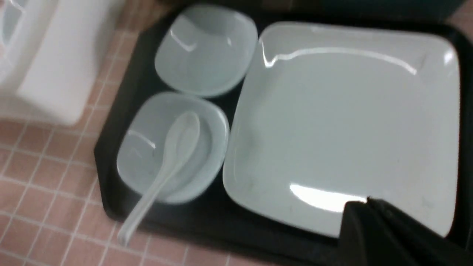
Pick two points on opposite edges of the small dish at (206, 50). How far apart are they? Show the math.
Physical size ≈ 12.9 cm
Edge pixels: (164, 36), (249, 64)
Apparent size = √((249 - 164)² + (64 - 36)²) = 89 px
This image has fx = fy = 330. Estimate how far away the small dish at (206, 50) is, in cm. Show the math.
Depth = focal length · physical size / apparent size = 330 · 12.9 / 89 = 47.8 cm
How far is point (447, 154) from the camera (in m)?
0.379
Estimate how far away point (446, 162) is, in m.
0.377
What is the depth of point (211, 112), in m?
0.455
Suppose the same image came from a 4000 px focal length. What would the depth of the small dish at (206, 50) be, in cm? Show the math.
Depth = focal length · physical size / apparent size = 4000 · 12.9 / 89 = 579.8 cm
